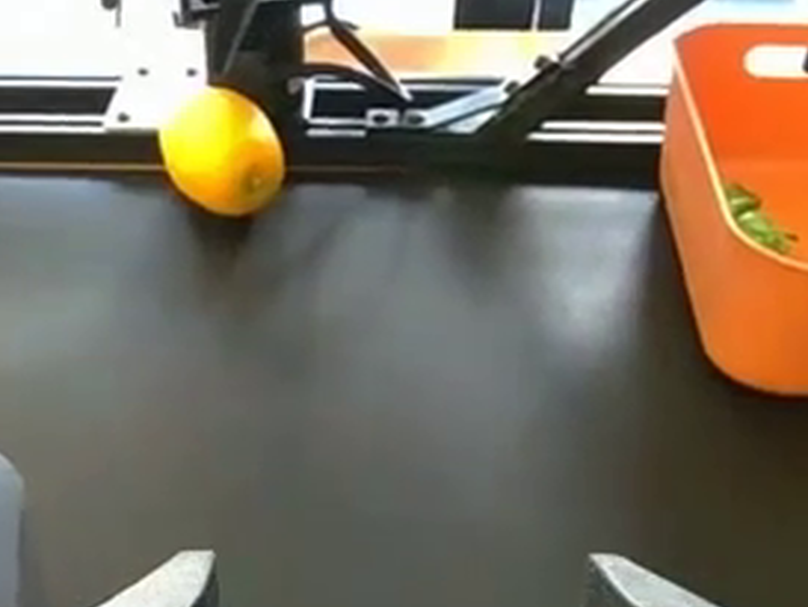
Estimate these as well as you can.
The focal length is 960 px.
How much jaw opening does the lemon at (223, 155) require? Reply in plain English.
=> For the lemon at (223, 155), the width is 0.069 m.
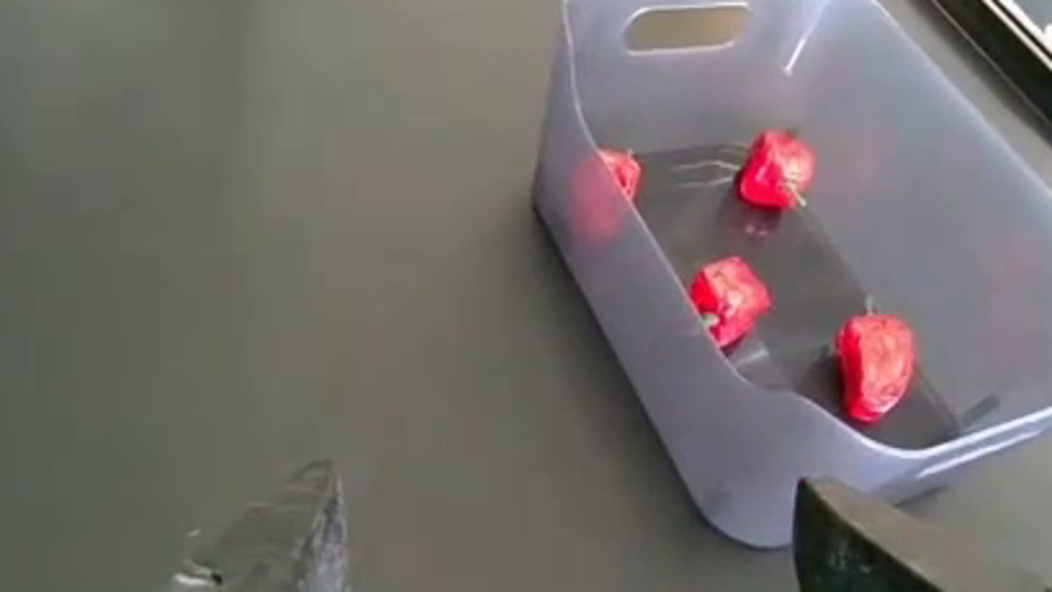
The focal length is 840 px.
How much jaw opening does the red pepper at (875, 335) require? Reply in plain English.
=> For the red pepper at (875, 335), the width is 0.027 m.
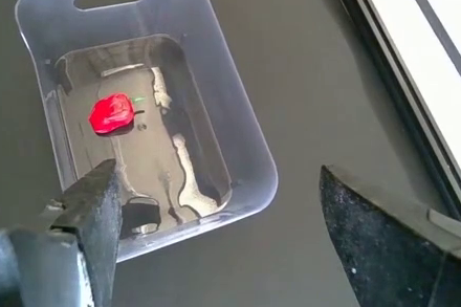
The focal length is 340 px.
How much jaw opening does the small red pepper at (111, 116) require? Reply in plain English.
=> For the small red pepper at (111, 116), the width is 0.027 m.
